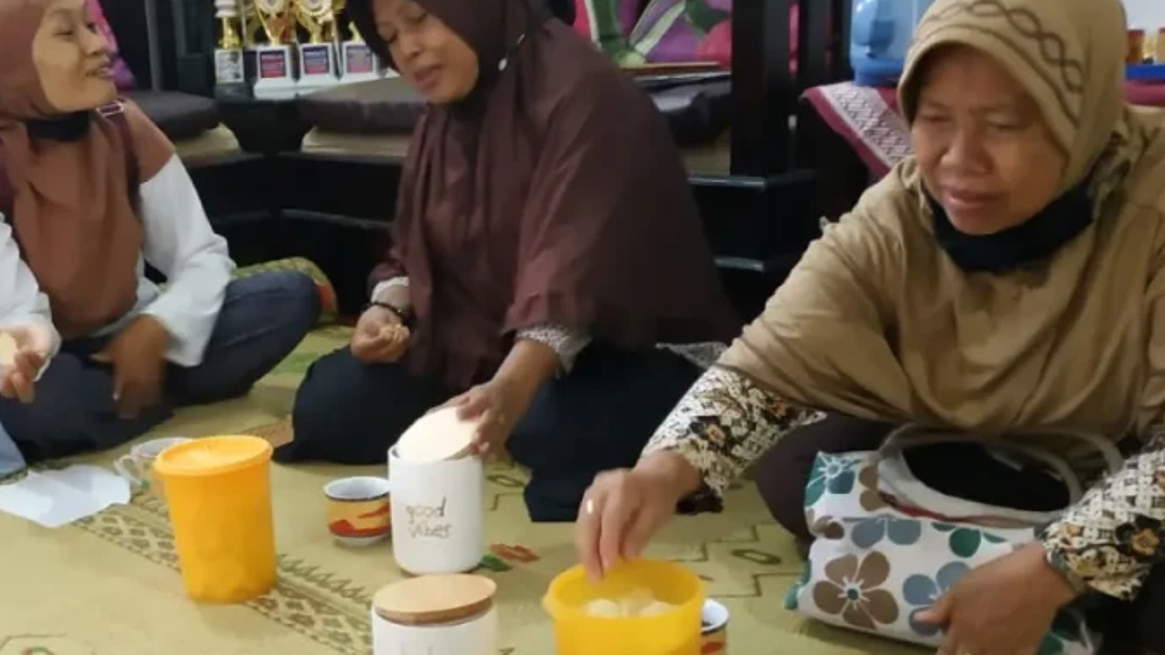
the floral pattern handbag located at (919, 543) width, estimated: 0.28 m.
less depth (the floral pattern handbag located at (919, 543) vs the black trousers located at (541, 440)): The floral pattern handbag.
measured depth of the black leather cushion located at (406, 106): 3.20 m.
